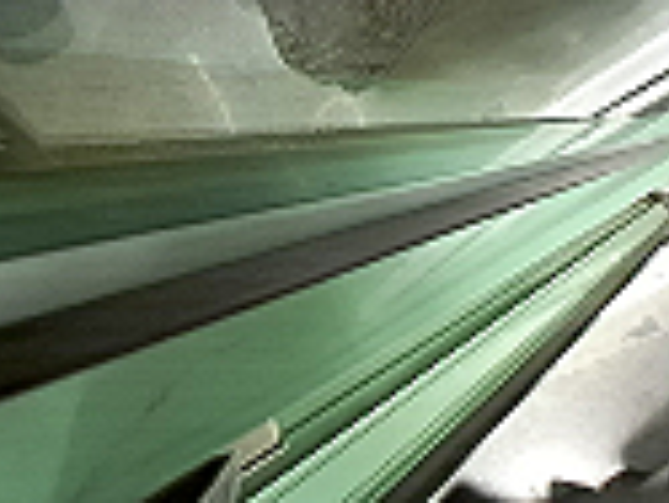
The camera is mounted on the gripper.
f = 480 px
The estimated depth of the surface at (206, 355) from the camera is 142mm.
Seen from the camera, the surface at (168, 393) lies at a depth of 133mm.
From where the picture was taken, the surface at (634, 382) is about 929mm away.
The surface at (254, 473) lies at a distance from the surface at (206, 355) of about 51mm.
